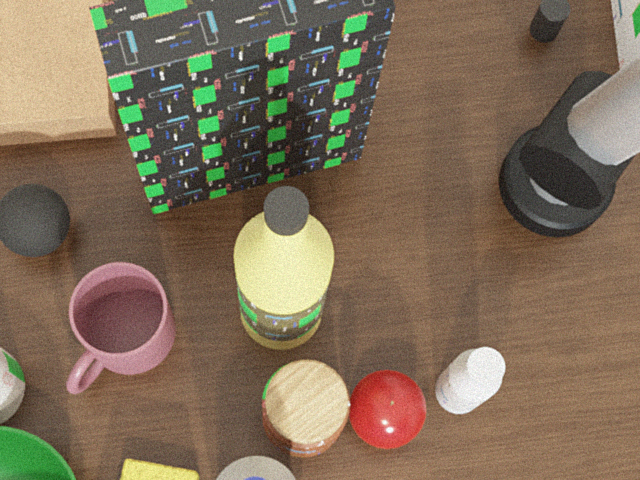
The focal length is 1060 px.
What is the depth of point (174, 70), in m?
0.739
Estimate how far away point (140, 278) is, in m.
0.935
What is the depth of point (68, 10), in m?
1.008
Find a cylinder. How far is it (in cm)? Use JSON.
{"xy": [549, 20], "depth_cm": 103.7}
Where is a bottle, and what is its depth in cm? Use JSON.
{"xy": [283, 271], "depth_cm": 76.9}
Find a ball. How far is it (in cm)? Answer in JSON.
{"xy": [33, 220], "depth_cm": 93.4}
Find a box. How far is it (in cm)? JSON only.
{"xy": [240, 88], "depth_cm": 80.0}
